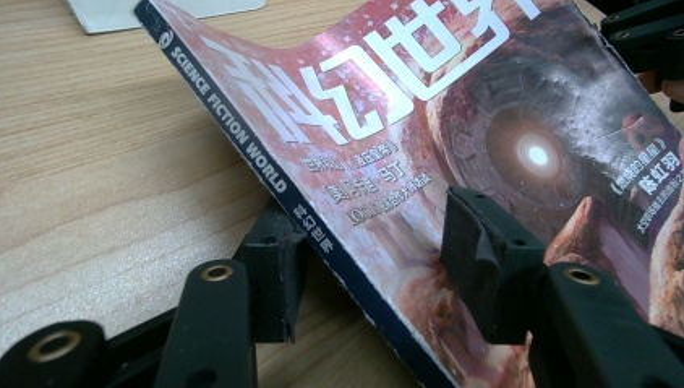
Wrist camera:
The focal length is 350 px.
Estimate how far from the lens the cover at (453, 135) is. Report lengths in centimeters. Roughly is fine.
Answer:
14 cm.
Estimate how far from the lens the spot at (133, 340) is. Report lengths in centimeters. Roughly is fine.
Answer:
6 cm.
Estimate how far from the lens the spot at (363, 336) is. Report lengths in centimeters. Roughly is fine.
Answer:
10 cm.
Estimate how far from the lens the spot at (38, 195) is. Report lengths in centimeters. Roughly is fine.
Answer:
10 cm.
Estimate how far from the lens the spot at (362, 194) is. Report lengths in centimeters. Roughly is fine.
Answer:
10 cm.
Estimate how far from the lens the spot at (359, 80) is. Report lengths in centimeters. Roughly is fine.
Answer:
14 cm.
